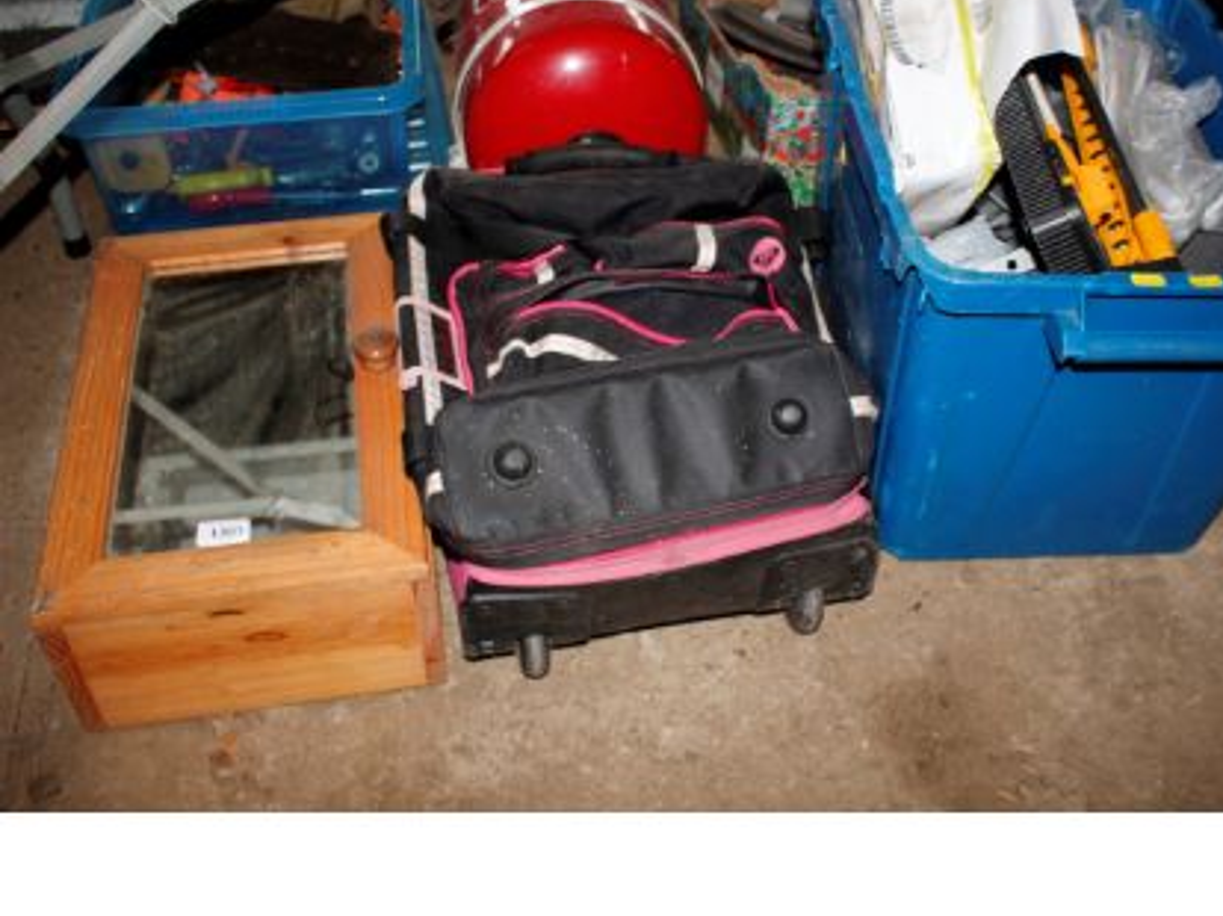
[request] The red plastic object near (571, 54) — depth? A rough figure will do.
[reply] About 175 centimeters.
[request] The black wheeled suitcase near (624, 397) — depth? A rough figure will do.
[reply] About 141 centimeters.
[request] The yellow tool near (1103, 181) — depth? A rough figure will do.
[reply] About 146 centimeters.
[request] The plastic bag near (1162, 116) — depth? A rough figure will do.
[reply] About 158 centimeters.
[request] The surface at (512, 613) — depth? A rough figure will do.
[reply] About 142 centimeters.
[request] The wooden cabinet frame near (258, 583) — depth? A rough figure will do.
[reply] About 141 centimeters.
